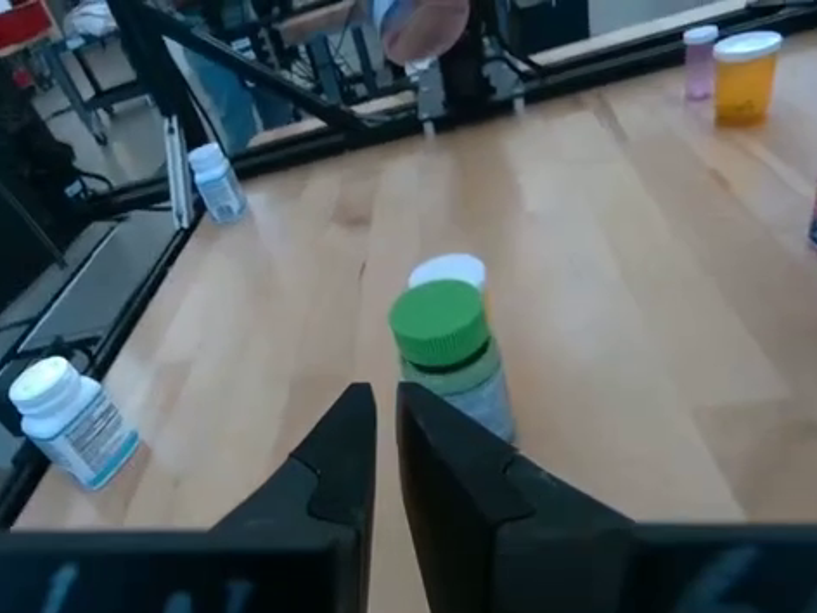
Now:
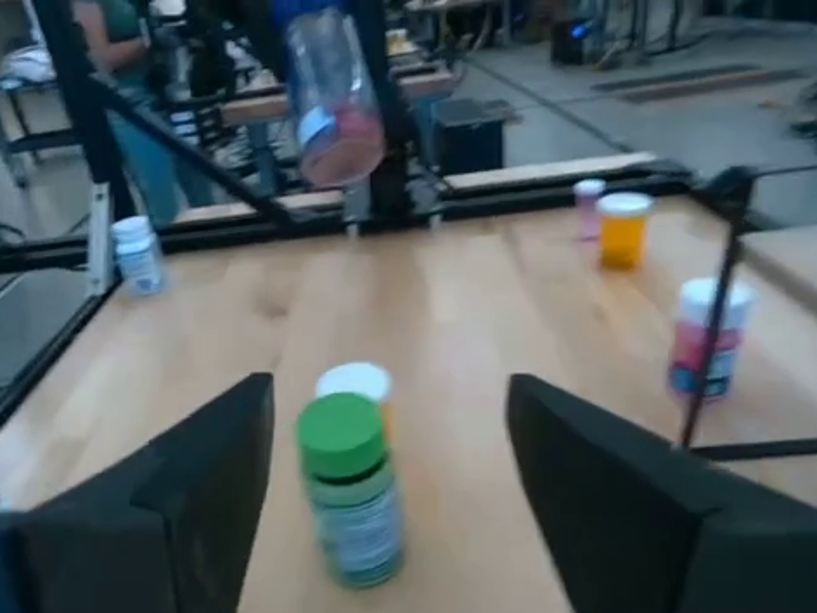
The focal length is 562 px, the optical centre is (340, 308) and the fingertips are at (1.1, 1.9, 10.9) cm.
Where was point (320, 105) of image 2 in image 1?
out of view
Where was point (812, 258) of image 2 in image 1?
out of view
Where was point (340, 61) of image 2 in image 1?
out of view
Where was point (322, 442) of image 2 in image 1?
[419, 330]
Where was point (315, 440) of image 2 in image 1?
[412, 329]
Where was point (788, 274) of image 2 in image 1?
out of view
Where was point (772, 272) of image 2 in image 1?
out of view
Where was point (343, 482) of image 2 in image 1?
[445, 369]
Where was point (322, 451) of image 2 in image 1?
[420, 338]
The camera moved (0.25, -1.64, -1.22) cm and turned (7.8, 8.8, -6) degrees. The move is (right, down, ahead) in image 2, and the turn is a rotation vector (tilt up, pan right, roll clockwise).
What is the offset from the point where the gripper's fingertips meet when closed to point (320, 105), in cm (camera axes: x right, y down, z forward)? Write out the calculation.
Match in image 1: out of view, so can't triangulate
Depth ≈ 25.2 cm
Right of the camera = (x − centre x) × depth / focal length = (320 − 340) × 25.2 / 562 = -0.9 cm
Down from the camera = (y − centre y) × depth / focal length = (105 − 308) × 25.2 / 562 = -9.1 cm
From the fingertips = (right, down, depth) − fingertips = (-0.9, -9.1, 25.2) − (1.1, 1.9, 10.9) = (-2.0, -11.0, 14.3) cm
Between the fingers? no
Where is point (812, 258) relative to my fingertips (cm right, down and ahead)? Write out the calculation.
Match in image 1: out of view, so can't triangulate
Depth ≈ 24.3 cm
Right of the camera ≈ 20.8 cm
Down from the camera ≈ -2.2 cm
From the fingertips = (right, down, depth) − fingertips = (20.8, -2.2, 24.3) − (1.1, 1.9, 10.9) = (19.7, -4.1, 13.4) cm
Between the fingers? no
